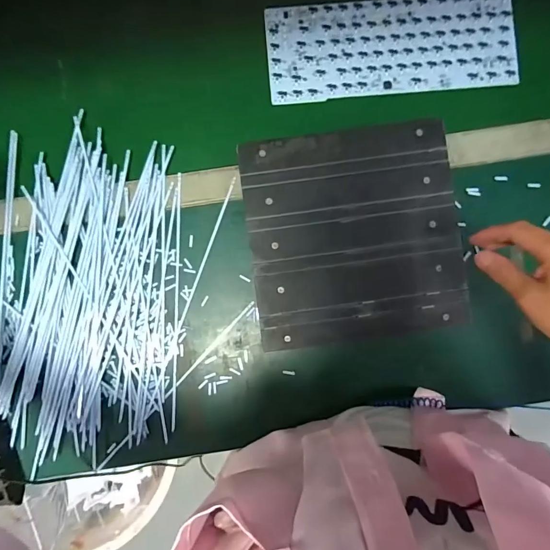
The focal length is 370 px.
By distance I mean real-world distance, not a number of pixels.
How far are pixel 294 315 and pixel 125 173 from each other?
0.878 feet

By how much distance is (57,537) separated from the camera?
68.9 centimetres

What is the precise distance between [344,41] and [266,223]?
0.258 m

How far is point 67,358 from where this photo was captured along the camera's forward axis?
440 millimetres

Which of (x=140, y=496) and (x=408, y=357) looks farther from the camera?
(x=140, y=496)

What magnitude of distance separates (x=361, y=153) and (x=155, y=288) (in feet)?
0.963

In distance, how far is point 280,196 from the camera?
44.4 centimetres

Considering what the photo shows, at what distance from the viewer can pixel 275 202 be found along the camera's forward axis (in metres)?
0.444

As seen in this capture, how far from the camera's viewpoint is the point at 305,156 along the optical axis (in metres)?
0.445

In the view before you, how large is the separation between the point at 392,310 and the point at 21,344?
0.440 m

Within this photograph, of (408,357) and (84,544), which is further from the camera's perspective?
(84,544)

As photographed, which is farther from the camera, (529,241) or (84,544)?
(84,544)

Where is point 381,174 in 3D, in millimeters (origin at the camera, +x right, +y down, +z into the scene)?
(127, -120, 448)

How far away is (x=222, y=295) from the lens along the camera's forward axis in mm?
452

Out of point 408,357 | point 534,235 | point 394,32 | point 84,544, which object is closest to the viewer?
point 534,235

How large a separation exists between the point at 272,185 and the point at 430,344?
26.4 centimetres

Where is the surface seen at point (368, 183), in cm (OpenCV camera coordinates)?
(11.2, -10.9, 44.9)

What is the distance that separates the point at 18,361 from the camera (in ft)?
1.441

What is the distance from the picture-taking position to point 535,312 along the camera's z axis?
27.0 centimetres

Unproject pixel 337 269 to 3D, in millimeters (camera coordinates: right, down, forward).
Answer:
(75, -6, 444)

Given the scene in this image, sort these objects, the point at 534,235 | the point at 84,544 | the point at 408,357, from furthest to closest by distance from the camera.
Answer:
the point at 84,544
the point at 408,357
the point at 534,235

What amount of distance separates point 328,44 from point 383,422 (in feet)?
1.484

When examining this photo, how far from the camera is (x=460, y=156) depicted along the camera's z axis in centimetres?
46.2
